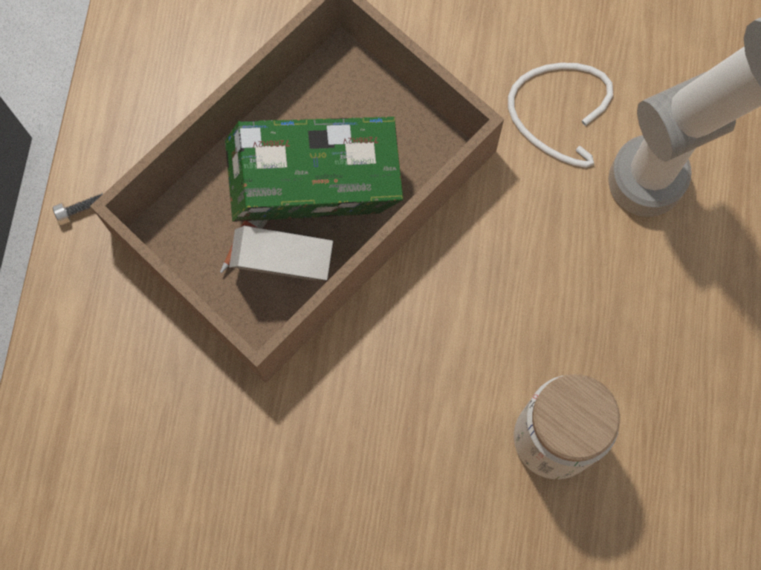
distance from camera to the box at <313, 168>:
97.1 centimetres
the spot at pixel <267, 64> depth from viewpoint:
104.1 centimetres
the jar at <567, 426> z distance from camera:
88.7 centimetres
measured depth of the bolt at <73, 209>:
105.3 centimetres
the spot at pixel <60, 54> camera distance:
198.6 centimetres
